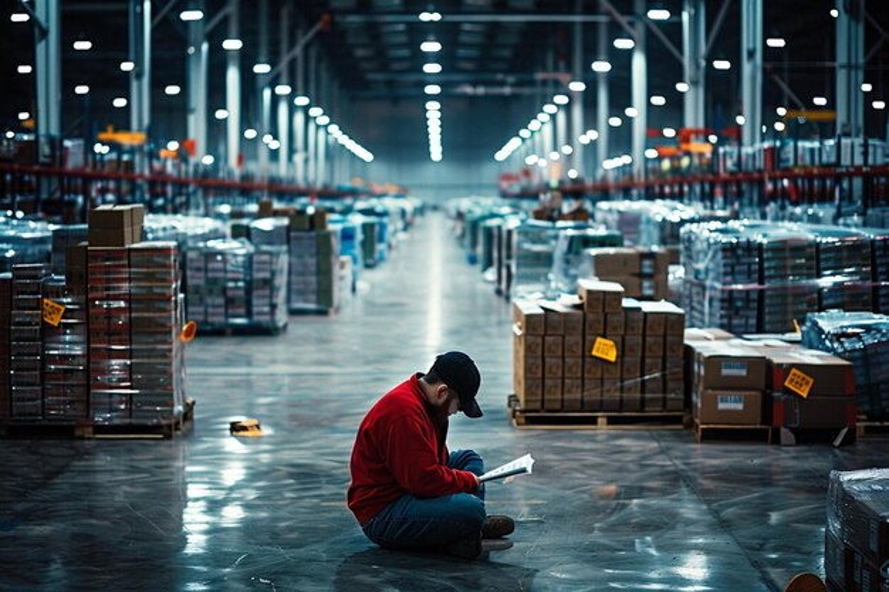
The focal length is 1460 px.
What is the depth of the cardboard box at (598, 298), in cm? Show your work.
Opposite edges: (577, 294), (624, 294)
Physical size ≈ 37.5 cm
Size in pixels = 624 - 577 = 47 px
Depth = focal length * physical size / size in pixels = 1460 * 37.5 / 47 = 1164.9 cm
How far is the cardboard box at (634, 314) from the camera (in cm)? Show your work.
Opposite edges: (632, 298), (635, 335)
Physical size ≈ 29.3 cm
Size in pixels = sqrt((635 - 632)^2 + (335 - 298)^2) = 37 px
Depth = focal length * physical size / size in pixels = 1460 * 29.3 / 37 = 1156.2 cm
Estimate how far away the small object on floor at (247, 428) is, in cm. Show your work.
Opposite edges: (228, 428), (262, 428)
Physical size ≈ 26.7 cm
Size in pixels = 262 - 228 = 34 px
Depth = focal length * physical size / size in pixels = 1460 * 26.7 / 34 = 1146.5 cm
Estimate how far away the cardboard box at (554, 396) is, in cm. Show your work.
Opposite edges: (552, 378), (552, 410)
Physical size ≈ 26.4 cm
Size in pixels = 410 - 378 = 32 px
Depth = focal length * physical size / size in pixels = 1460 * 26.4 / 32 = 1204.5 cm
